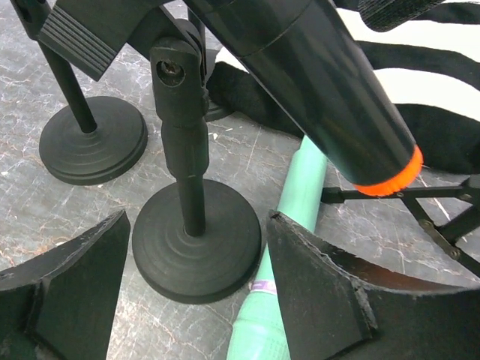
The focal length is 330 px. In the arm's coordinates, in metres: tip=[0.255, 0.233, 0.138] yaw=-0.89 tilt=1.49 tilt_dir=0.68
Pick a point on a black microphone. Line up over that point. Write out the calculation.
Black microphone: at (385, 14)
Where the gripper would land: (204, 290)
Gap right in the picture ≈ 0.139 m
Gap up in the picture ≈ 0.165 m
Picture right, in the arm's axes = (cos(yaw), sin(yaw)) = (cos(-0.89), sin(-0.89)) = (0.629, -0.777)
Picture up, in the arm's axes = (-sin(yaw), cos(yaw)) = (0.777, 0.629)
Move = gap right × picture right + gap up × picture up = 0.139 × (0.629, -0.777) + 0.165 × (0.777, 0.629) = (0.216, -0.004) m
Target = tip + move = (0.255, 0.233) + (0.216, -0.004) = (0.471, 0.229) m
Length of the move = √(0.216² + (-0.004)²) = 0.216 m
Lined up before the move (within 0.02 m)? 0.216 ≥ 0.02, so no
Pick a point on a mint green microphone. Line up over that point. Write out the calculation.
Mint green microphone: at (258, 339)
Where the gripper would land: (204, 290)
Gap right in the picture ≈ 0.033 m
Gap up in the picture ≈ -0.038 m
Picture right, in the arm's axes = (cos(yaw), sin(yaw)) = (cos(-0.89), sin(-0.89)) = (0.629, -0.777)
Picture up, in the arm's axes = (-sin(yaw), cos(yaw)) = (0.777, 0.629)
Move = gap right × picture right + gap up × picture up = 0.033 × (0.629, -0.777) + (-0.038) × (0.777, 0.629) = (-0.009, -0.050) m
Target = tip + move = (0.255, 0.233) + (-0.009, -0.050) = (0.246, 0.183) m
Length of the move = √((-0.009)² + (-0.050)²) = 0.051 m
Lined up before the move (within 0.02 m)? 0.051 ≥ 0.02, so no
